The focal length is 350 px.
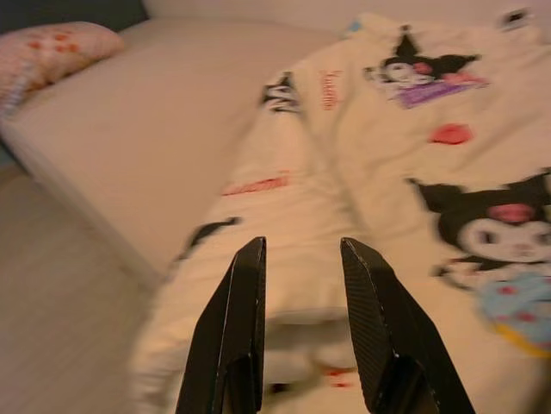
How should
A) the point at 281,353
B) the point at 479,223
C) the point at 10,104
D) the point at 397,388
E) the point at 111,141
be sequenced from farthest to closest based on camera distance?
the point at 10,104
the point at 111,141
the point at 479,223
the point at 281,353
the point at 397,388

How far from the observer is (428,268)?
17.41 inches

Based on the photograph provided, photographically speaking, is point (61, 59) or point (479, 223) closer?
point (479, 223)

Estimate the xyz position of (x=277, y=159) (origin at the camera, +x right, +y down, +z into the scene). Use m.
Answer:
(0.002, -0.068, 0.555)

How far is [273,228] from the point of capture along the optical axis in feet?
1.399

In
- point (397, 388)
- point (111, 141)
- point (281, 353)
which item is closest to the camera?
point (397, 388)

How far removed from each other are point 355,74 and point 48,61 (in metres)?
1.103

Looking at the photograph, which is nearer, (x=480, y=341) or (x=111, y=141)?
(x=480, y=341)

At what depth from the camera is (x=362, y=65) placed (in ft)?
2.749

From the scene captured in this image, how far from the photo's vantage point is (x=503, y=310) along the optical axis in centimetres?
37.8

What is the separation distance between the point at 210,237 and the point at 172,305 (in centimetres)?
10.7

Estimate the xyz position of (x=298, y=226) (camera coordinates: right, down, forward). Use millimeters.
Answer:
(26, 28, 419)

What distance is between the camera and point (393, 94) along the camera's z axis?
0.761 metres

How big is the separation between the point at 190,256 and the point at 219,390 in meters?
0.379

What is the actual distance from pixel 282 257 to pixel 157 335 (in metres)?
0.146

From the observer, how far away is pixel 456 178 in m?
0.551

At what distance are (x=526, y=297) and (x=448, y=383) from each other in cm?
40.9

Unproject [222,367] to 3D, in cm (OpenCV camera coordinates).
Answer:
(-1.0, 3.1, 6.5)

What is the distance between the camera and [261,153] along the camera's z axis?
0.591 m

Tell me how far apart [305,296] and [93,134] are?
2.595 feet

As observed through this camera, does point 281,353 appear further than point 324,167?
No

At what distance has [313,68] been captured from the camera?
0.841m

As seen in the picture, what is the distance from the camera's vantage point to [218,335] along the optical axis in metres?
0.072
